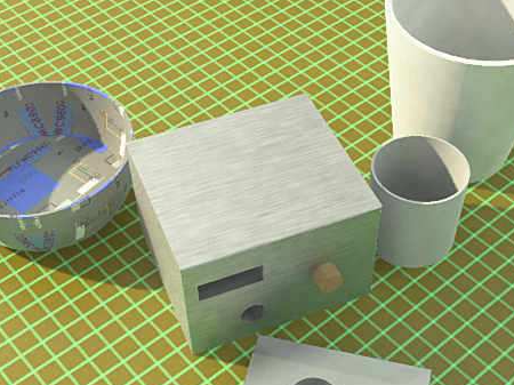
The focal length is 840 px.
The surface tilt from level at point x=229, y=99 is 0°.
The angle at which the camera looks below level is 46°.
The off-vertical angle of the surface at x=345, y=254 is 0°.
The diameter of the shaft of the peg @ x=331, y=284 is 0.01 metres.
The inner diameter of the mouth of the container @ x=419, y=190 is 0.04 metres.
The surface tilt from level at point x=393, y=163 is 90°.
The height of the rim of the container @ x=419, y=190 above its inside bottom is 0.04 metres.
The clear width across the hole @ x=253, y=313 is 0.01 metres.
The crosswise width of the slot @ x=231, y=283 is 0.01 metres.
